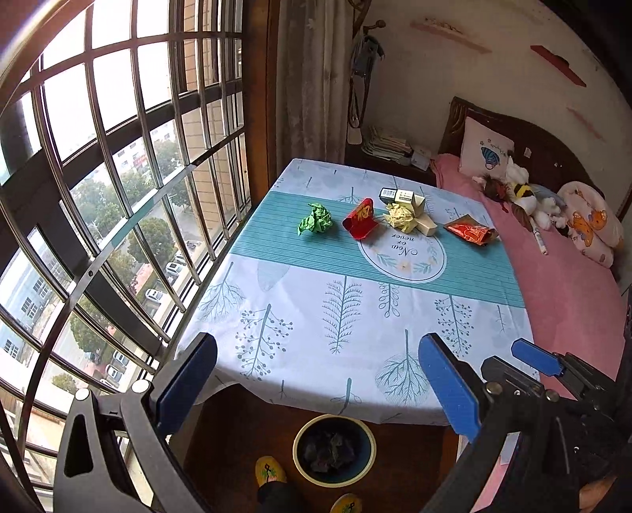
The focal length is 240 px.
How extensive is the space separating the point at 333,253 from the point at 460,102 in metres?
1.451

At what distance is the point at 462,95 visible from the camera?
1039mm

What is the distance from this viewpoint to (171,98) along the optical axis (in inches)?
16.11

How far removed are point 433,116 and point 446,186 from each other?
56.8 centimetres

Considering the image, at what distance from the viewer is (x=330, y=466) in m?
0.612

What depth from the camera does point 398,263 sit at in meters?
0.462

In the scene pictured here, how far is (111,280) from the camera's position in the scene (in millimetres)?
398

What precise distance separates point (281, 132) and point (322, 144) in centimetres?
20.8

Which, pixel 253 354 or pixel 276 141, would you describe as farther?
pixel 276 141

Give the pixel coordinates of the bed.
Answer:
(553, 276)

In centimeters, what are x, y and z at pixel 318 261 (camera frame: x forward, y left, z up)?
(45.2, -0.7, 0.9)

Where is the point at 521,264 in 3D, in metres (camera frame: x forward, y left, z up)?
(0.694, -0.809, 0.007)

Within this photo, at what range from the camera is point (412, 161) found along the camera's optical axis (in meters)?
1.190

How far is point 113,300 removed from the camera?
41.6 cm

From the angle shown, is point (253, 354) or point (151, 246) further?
point (151, 246)

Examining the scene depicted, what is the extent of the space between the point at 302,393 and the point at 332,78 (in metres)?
1.132

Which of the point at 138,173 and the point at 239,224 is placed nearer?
the point at 138,173

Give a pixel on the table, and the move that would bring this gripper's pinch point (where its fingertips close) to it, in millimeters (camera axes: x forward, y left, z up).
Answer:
(277, 316), offset (243, 59, -43)

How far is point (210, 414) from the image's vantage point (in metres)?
0.786
